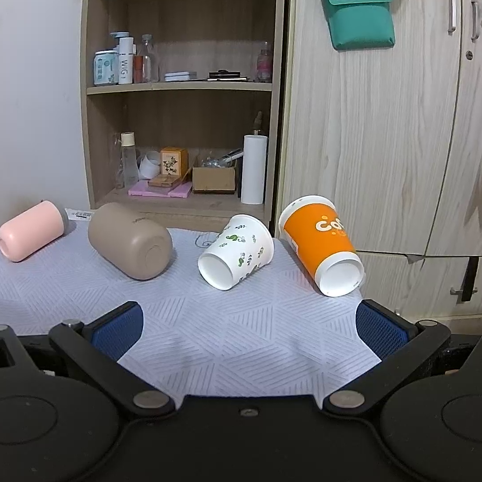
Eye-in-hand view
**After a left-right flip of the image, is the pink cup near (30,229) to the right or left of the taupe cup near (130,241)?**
right

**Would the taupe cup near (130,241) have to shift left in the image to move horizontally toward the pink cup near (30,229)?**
yes

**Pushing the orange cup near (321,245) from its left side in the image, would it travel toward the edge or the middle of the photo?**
the edge

